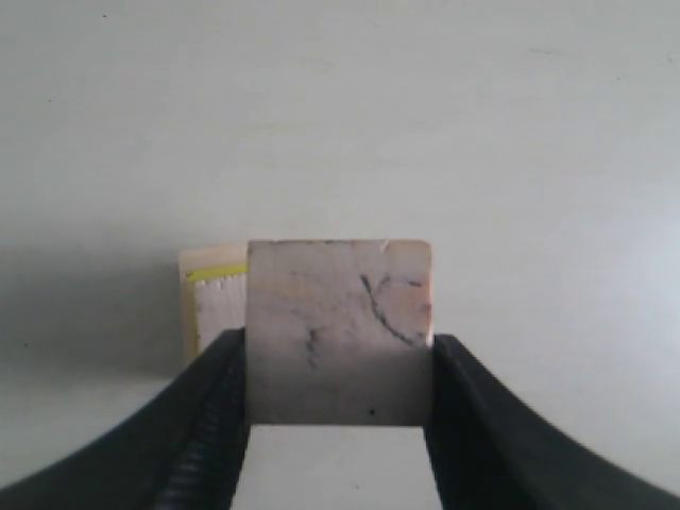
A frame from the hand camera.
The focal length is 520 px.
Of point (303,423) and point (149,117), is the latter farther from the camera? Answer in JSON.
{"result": true}
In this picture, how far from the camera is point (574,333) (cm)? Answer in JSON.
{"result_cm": 40.4}
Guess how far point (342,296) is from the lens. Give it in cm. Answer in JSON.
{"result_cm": 11.0}
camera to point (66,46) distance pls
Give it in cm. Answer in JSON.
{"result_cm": 35.7}
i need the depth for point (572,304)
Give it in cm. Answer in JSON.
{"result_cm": 40.6}
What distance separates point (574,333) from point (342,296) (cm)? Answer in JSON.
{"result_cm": 35.0}
